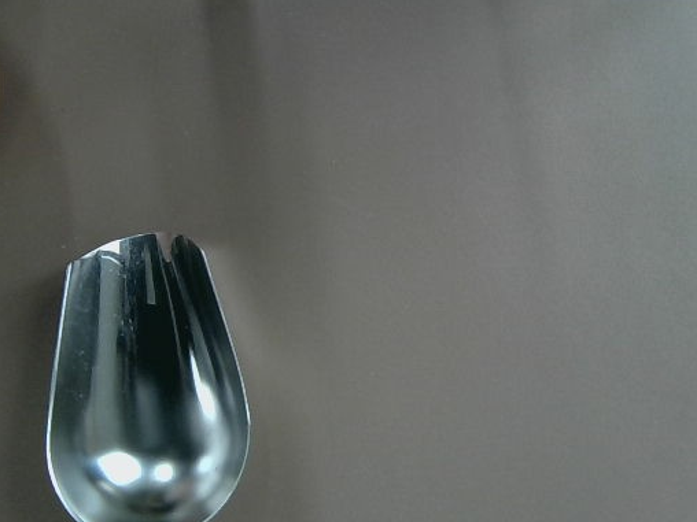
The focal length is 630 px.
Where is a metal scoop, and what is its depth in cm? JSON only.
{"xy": [147, 406], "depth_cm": 30.8}
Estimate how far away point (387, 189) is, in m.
0.33
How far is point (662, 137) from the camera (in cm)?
32.9
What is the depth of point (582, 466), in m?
0.33
